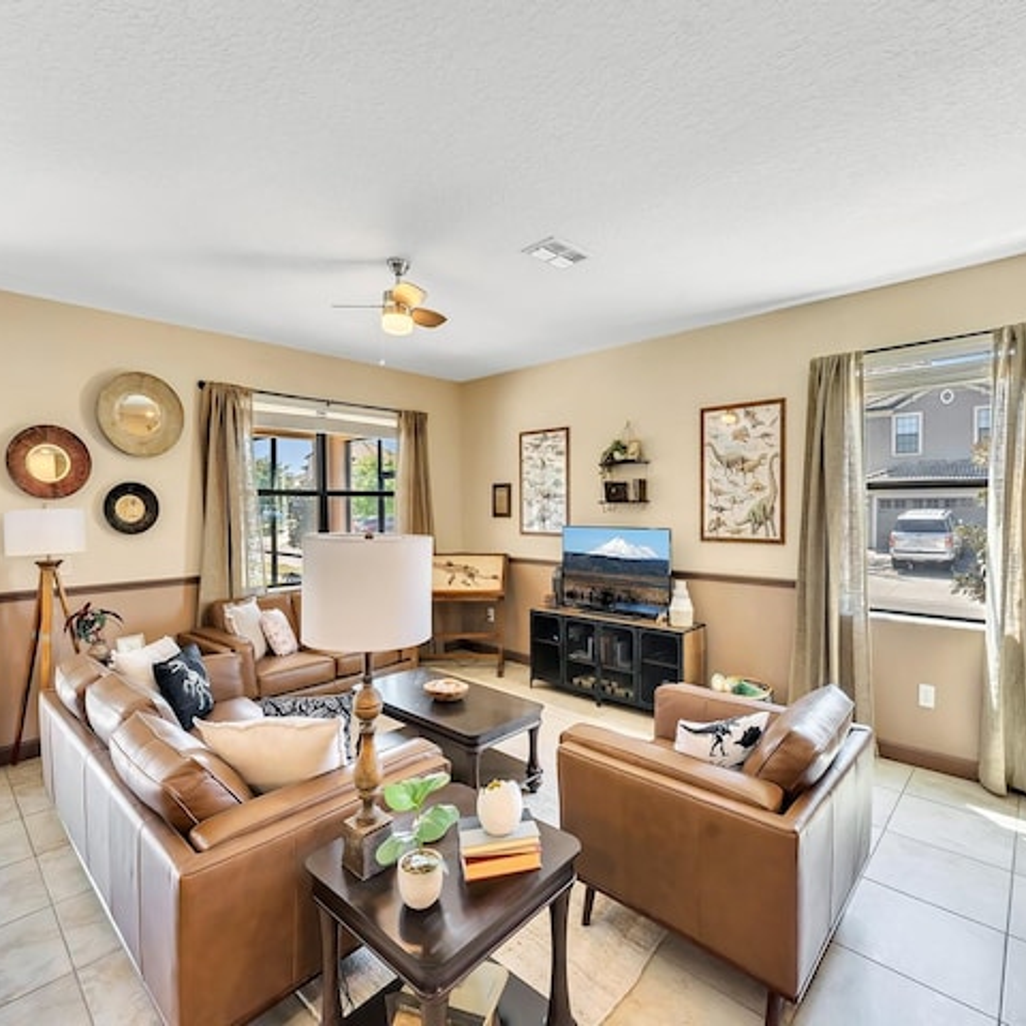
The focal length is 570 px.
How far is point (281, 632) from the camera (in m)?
4.06
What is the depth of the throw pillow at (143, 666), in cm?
282.2
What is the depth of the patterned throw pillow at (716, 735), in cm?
199.4
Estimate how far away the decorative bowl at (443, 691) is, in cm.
317.2
